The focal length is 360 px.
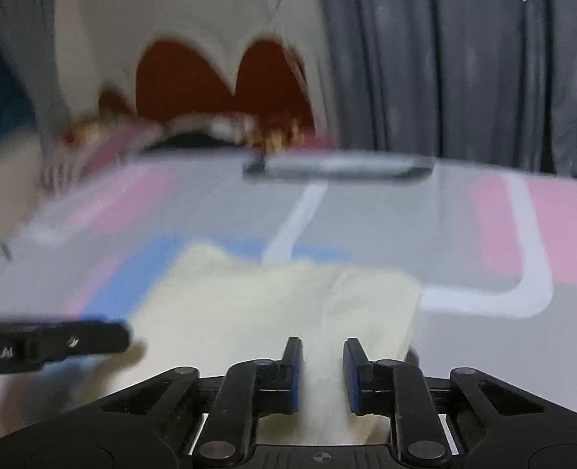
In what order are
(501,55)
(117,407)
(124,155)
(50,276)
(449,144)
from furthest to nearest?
(124,155), (449,144), (501,55), (50,276), (117,407)

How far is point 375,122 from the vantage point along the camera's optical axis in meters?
1.221

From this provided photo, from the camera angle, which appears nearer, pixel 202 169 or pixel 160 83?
pixel 202 169

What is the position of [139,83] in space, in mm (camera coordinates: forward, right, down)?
(1601, -774, -781)

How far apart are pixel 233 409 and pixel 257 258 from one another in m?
0.244

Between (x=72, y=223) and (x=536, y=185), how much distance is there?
24.17 inches

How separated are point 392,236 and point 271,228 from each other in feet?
0.387

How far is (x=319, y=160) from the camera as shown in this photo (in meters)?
0.464

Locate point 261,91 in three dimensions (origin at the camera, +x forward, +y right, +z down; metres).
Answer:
(1.372, -0.118, -0.585)

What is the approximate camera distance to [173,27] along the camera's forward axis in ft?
4.582

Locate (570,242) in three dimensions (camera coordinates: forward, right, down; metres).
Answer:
(0.235, 0.240, 0.002)

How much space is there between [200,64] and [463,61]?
3.538ft

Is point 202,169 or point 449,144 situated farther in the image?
point 449,144

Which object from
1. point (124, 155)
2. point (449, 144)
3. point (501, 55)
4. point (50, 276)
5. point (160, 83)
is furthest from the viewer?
point (160, 83)

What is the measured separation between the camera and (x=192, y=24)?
136.2cm

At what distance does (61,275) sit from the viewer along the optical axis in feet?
1.204

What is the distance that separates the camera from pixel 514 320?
0.195 m

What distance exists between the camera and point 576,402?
0.134 m

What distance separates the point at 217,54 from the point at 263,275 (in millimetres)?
1434

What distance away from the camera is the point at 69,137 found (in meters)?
1.423

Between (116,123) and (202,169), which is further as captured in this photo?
(116,123)

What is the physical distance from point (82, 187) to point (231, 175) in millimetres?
304

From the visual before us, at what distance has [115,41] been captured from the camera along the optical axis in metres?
1.554
